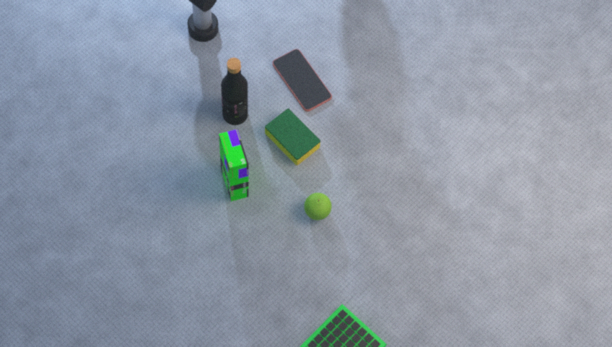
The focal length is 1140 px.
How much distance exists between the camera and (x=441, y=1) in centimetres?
281.3

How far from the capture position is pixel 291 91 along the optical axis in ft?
8.79

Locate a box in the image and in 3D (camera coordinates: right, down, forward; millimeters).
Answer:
[234,165], at (-152, -18, 2402)

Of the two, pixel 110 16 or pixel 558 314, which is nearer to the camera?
pixel 558 314

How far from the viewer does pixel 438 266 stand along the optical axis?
2.52 meters

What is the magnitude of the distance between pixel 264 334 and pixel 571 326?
2.191 feet

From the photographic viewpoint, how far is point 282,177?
8.504ft

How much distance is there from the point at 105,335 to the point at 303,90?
0.73 m

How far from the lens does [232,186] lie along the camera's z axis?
2.49 meters

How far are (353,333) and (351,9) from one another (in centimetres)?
82.8

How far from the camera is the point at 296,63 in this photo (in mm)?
2710

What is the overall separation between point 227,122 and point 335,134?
9.91 inches

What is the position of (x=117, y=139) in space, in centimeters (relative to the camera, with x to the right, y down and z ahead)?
(-43.5, -7.7, 261.4)

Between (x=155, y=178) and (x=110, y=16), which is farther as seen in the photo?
(x=110, y=16)

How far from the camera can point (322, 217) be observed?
8.270ft

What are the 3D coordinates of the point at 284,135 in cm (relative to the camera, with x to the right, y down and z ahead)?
(-4.9, -8.7, 259.8)

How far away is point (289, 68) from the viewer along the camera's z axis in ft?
8.87

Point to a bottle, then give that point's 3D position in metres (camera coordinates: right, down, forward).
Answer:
[234,94], at (-0.157, -0.175, 2.513)
